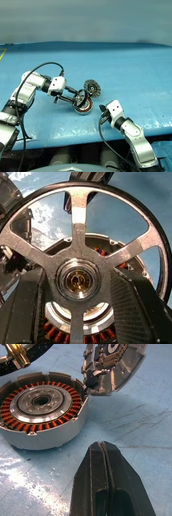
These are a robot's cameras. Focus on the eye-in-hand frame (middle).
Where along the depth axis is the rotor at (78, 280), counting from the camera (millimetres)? 104 millimeters
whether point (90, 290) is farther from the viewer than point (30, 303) yes
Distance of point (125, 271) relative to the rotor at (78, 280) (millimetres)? 22 millimeters
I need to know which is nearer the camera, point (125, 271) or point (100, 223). point (125, 271)
